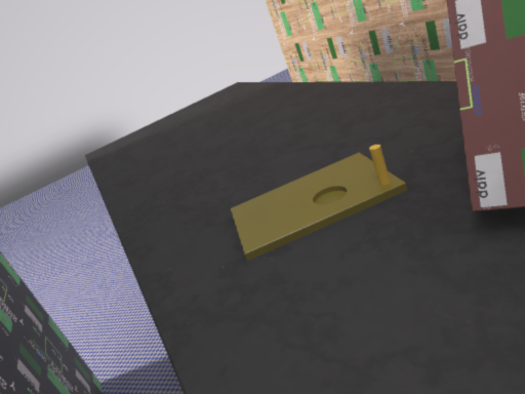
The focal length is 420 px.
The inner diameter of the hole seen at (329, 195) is 3.6 centimeters.
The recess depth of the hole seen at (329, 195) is 0.6 centimeters.
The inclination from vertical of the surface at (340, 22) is 0 degrees.
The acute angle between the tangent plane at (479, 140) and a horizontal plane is 56 degrees.
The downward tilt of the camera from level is 24 degrees.
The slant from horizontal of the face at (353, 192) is 0 degrees.
